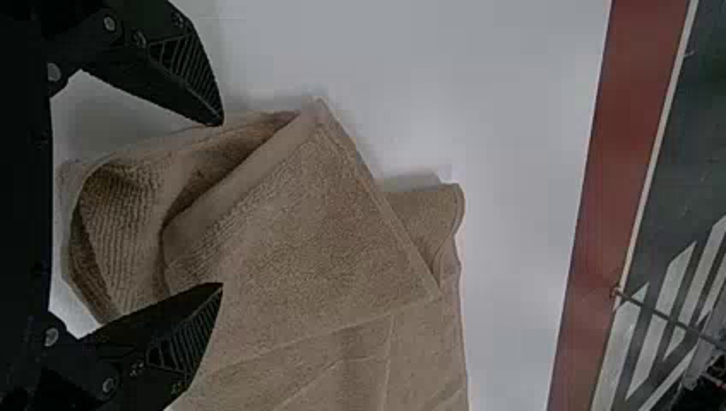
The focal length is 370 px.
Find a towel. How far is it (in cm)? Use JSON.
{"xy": [243, 204], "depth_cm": 21.8}
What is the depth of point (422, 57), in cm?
26.9
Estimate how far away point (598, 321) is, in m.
3.10
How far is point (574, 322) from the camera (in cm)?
282.7
